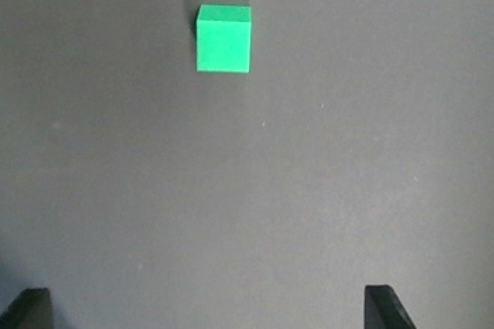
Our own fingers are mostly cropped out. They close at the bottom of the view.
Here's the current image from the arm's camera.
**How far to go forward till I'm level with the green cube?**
Approx. 18.5 cm

